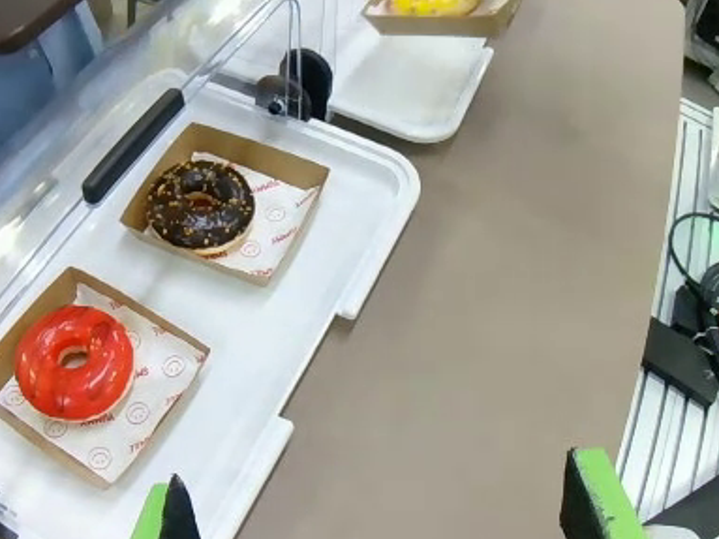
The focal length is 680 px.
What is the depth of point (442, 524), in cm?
47.3
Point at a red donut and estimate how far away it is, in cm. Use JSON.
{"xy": [76, 359], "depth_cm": 49.2}
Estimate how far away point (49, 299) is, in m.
0.514
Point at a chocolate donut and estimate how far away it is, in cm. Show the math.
Pixel: (199, 203)
Edge pixels: (149, 192), (252, 218)
Span in pixels = sqrt((252 - 149)^2 + (218 - 192)^2) = 106 px
True span ≈ 9.2 cm
Depth = focal length * true span / span in pixels = 680 * 9.2 / 106 = 59.0 cm
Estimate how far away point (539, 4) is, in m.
0.828
